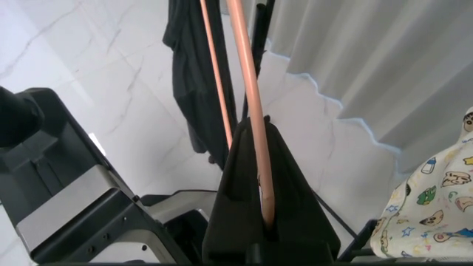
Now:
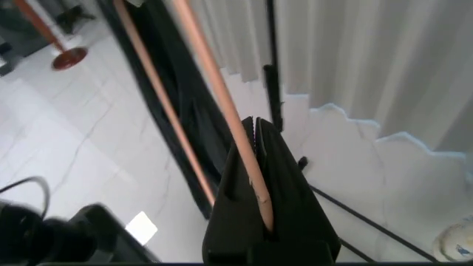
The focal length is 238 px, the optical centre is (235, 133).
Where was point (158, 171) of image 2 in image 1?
[119, 90]
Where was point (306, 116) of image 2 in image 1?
[281, 79]
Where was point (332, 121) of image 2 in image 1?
[304, 91]
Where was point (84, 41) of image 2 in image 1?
out of view
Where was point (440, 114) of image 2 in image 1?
[396, 110]
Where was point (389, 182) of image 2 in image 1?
[333, 157]
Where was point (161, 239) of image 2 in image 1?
[108, 157]
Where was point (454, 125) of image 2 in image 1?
[403, 123]
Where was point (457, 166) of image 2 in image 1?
[390, 159]
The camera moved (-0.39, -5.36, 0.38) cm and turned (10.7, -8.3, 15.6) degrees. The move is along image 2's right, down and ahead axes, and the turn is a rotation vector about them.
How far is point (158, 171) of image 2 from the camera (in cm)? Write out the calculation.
Match in image 1: (119, 90)
Lens distortion: small
With the camera's turn undone = (119, 90) rotated by (-10.7, 8.3, -15.6) degrees = (158, 162)
Shift in y = 162 − 171 = -9 px, too small to triangulate
Depth by eye ≈ 144.8 cm
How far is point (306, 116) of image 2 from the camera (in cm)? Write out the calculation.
Match in image 1: (281, 79)
Lens distortion: small
With the camera's turn undone = (281, 79) rotated by (-10.7, 8.3, -15.6) degrees = (305, 108)
Shift in y = 108 − 116 = -8 px, too small to triangulate
Depth by eye ≈ 149.3 cm
